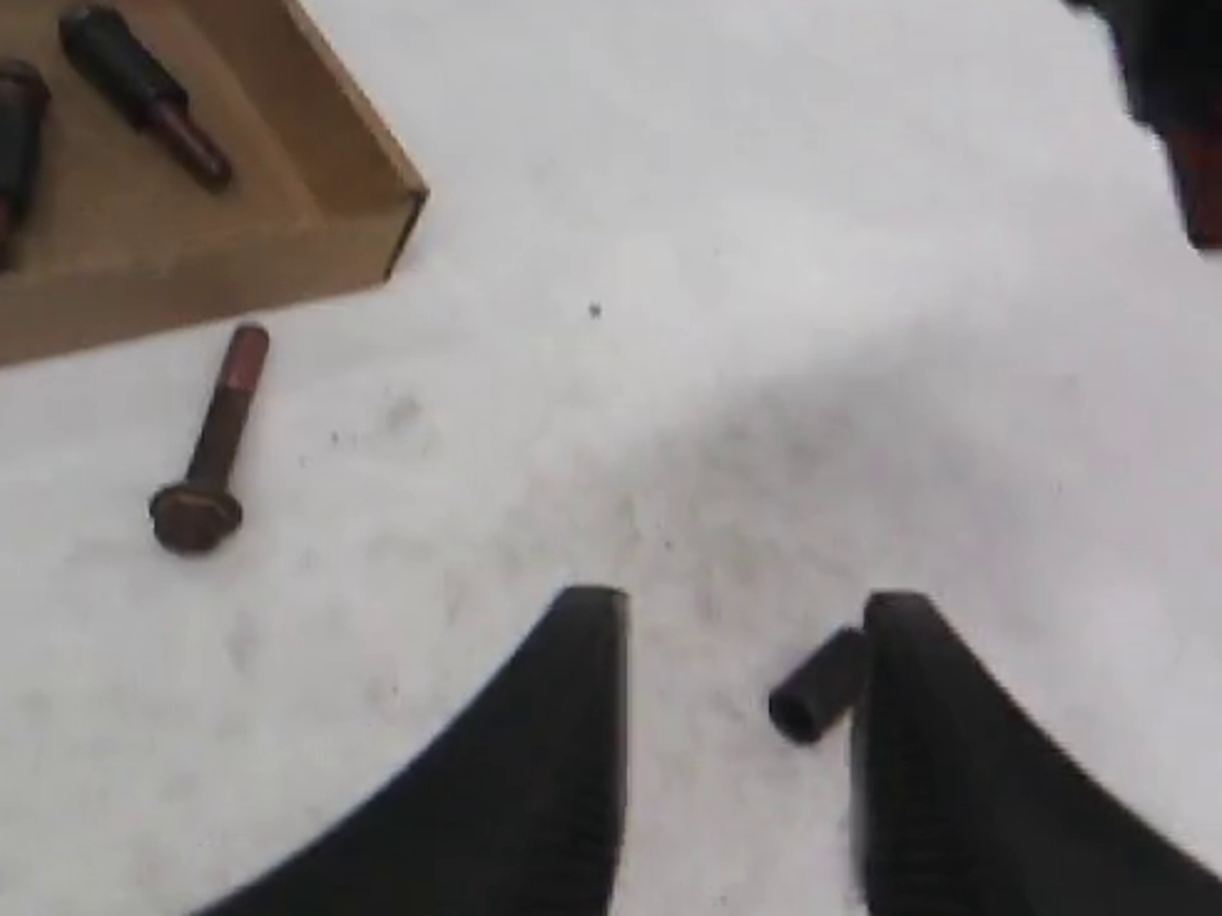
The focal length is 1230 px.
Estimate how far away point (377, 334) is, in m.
0.36
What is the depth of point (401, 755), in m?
0.28
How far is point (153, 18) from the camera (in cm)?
41.2
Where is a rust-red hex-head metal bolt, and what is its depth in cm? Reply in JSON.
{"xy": [100, 46], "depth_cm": 37.2}
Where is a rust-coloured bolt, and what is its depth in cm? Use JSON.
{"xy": [195, 514], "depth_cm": 28.5}
